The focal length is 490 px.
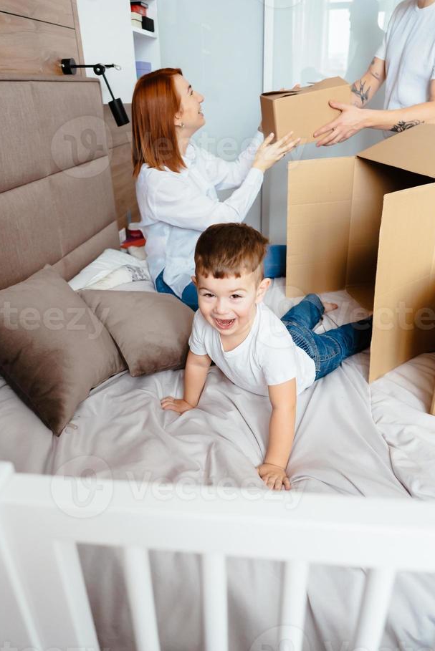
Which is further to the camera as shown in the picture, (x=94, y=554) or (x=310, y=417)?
(x=310, y=417)

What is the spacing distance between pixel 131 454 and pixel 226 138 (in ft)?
8.25

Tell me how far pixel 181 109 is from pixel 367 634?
1.45m

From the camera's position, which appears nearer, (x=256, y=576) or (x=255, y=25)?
(x=256, y=576)

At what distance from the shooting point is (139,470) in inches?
31.7

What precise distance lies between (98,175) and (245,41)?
4.92 feet

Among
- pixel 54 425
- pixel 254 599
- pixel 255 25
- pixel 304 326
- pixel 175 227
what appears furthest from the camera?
pixel 255 25

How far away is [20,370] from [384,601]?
815mm

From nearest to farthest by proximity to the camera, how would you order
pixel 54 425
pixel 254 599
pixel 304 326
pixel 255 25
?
pixel 254 599
pixel 54 425
pixel 304 326
pixel 255 25

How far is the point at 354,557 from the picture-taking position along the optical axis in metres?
0.34

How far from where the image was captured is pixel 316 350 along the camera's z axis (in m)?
1.16

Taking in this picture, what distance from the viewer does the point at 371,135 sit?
2699 millimetres

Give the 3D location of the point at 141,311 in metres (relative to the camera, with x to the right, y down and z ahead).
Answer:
(-0.19, -0.04, 1.20)

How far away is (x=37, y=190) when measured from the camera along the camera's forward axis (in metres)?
1.39

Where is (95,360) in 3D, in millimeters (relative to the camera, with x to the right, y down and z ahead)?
(-265, 76, 1065)

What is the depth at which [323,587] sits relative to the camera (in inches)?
25.8

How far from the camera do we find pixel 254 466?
0.89m

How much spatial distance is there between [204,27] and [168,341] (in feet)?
7.61

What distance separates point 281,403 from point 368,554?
61 cm

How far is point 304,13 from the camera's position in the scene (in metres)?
2.61

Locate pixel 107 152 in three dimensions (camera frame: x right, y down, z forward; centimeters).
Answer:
(-43, -68, 194)

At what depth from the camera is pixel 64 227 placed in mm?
1532

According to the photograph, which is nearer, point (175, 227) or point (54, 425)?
point (54, 425)
